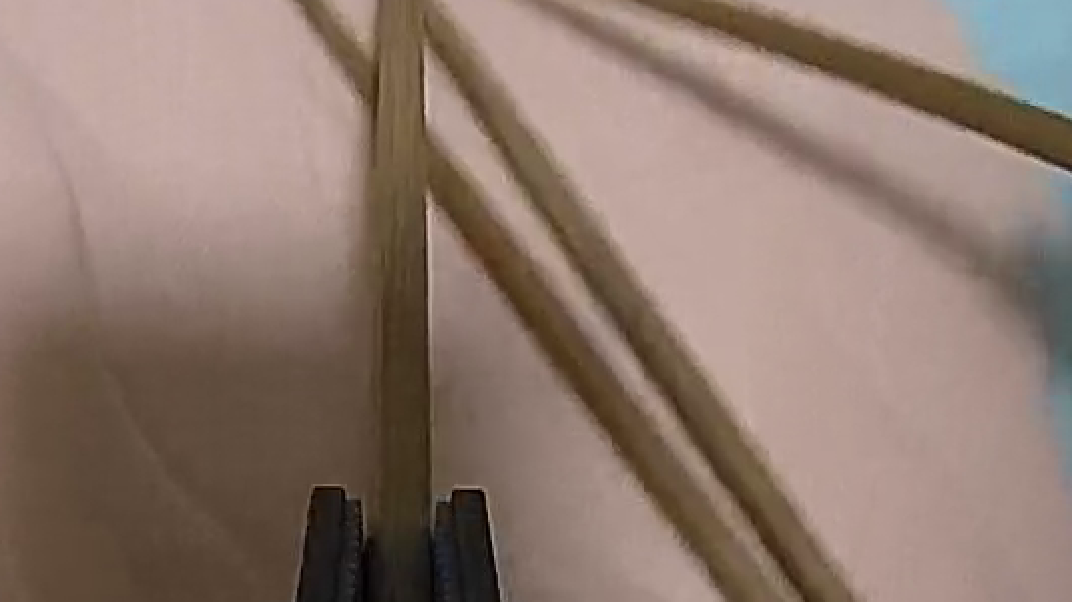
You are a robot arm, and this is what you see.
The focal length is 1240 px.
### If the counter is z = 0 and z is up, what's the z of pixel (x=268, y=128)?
0 inches

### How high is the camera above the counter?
6 inches

